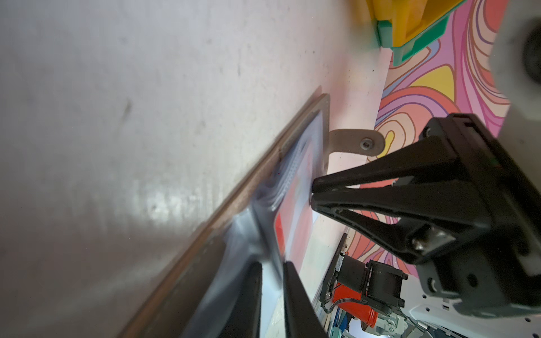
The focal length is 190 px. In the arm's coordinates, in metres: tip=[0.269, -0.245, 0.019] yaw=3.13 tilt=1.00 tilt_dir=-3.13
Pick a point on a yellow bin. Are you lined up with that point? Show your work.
Yellow bin: at (397, 13)
Spot straight below the gripper: (269, 275)
Offset right in the picture ~ 0.145 m
Offset up in the picture ~ 0.123 m
Picture right, in the arm's axes = (cos(yaw), sin(yaw)) = (cos(3.13), sin(3.13)) = (-1.000, 0.012)
Picture up, in the arm's axes = (-sin(yaw), cos(yaw)) = (-0.012, -1.000)
Move = offset right * picture right + offset up * picture up = 0.145 * (-1.000, 0.012) + 0.123 * (-0.012, -1.000) = (-0.146, -0.121) m
New position = tip + move = (0.269, -0.245) + (-0.146, -0.121) = (0.123, -0.366) m
Length of the move = sqrt((-0.146)**2 + (-0.121)**2) = 0.190 m
Lined up (within 0.02 m)? 0.190 >= 0.02, so no
